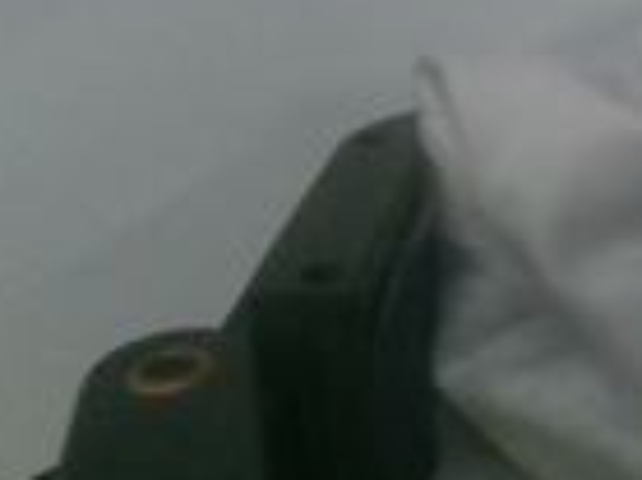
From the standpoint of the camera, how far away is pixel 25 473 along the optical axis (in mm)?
109

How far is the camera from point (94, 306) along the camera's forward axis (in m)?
0.11

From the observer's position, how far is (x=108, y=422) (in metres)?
0.07

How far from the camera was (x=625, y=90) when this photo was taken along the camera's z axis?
9.3cm

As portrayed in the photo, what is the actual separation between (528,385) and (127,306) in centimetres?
4.5

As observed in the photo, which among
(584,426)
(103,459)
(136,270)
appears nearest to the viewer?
(103,459)

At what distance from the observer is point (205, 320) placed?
0.366ft

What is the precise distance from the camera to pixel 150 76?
0.12 metres

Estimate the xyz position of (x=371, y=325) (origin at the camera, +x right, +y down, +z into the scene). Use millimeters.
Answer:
(4, 6, 74)

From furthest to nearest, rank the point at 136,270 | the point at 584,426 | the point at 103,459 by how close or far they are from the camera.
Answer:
1. the point at 136,270
2. the point at 584,426
3. the point at 103,459

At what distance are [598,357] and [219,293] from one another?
0.139 feet

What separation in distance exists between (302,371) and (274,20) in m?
0.06

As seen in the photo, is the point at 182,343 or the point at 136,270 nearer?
the point at 182,343

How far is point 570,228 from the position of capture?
0.09m

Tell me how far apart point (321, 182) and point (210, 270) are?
2.8cm

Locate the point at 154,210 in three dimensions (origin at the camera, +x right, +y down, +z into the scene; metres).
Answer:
(-0.017, -0.004, 0.117)

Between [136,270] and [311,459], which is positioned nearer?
[311,459]

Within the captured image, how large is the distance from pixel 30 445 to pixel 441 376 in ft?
0.14

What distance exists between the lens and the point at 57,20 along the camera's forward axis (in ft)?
0.41

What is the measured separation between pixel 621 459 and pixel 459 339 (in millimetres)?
18

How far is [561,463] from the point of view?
0.284 feet

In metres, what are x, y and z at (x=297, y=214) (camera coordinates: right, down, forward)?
(-0.001, -0.002, 0.085)
